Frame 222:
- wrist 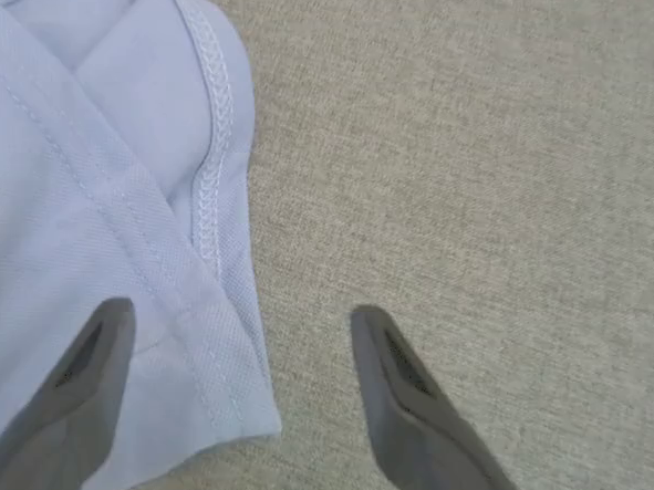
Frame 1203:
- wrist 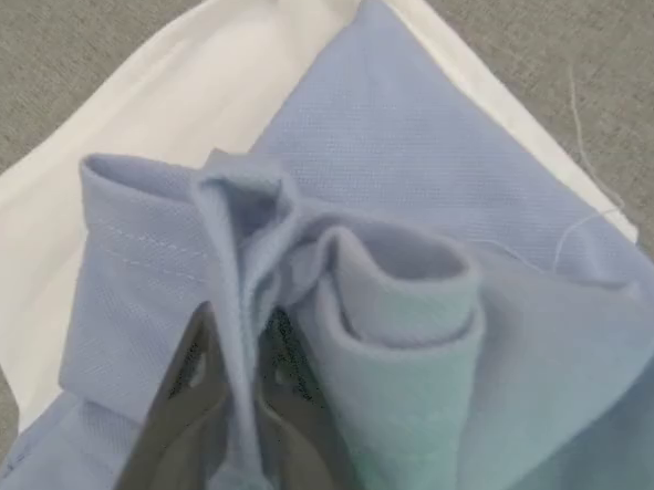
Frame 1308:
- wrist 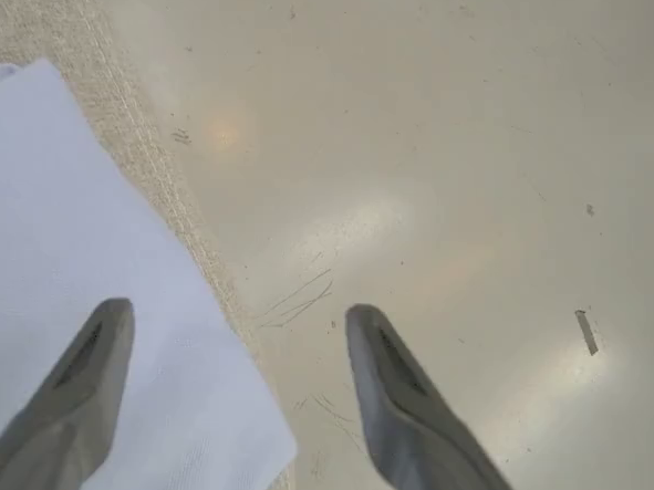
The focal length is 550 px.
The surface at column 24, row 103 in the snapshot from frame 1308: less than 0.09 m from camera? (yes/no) no
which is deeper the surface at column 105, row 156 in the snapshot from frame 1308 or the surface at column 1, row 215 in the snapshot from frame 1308 surface at column 105, row 156 in the snapshot from frame 1308
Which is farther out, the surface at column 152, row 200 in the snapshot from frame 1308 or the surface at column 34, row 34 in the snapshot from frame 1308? surface at column 152, row 200 in the snapshot from frame 1308
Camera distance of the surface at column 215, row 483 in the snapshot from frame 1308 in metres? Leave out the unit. 0.186
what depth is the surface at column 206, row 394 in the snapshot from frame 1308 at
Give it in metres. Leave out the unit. 0.196
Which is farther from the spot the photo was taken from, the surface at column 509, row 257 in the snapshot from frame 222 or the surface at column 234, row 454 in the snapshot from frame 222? surface at column 509, row 257 in the snapshot from frame 222
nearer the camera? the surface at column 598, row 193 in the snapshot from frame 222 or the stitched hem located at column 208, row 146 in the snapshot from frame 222 stitched hem located at column 208, row 146 in the snapshot from frame 222
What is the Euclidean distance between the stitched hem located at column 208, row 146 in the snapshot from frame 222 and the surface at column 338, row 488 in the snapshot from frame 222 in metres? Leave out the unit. 0.096
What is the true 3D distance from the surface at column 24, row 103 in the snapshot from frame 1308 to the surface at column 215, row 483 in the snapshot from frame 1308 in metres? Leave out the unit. 0.147
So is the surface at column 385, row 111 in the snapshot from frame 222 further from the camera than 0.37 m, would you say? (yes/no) no
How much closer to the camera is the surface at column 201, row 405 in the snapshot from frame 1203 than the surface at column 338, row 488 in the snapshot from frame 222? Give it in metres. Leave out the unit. 0.065
